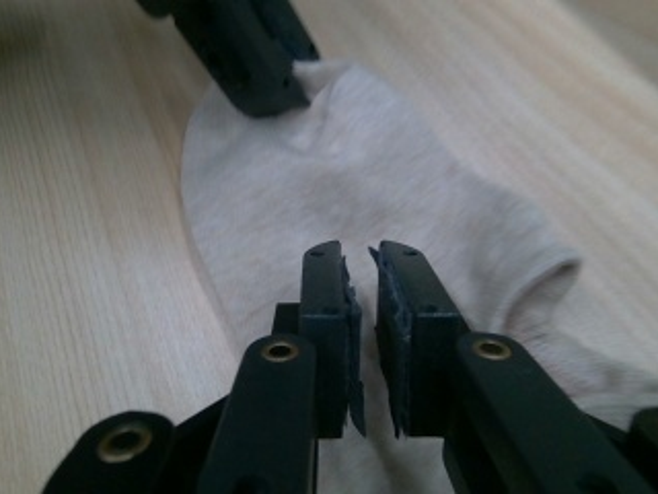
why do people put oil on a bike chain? it cuts friction and helps keep the chain from wearing out and rusting.
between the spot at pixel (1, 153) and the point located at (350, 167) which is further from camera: spot at pixel (1, 153)
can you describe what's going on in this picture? a black two-fingered gripper is in the foreground, pointing at a piece of pale, greyish fabric lying on a light wood-grain surface. another black gripper or tool reaches in from the top left and seems to be pinching the edge of the fabric. the image is a bit blurry.
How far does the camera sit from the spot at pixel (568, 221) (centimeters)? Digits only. 13.0
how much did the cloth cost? there's no way to tell the price from the photo.
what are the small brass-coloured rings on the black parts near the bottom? metal inserts around holes
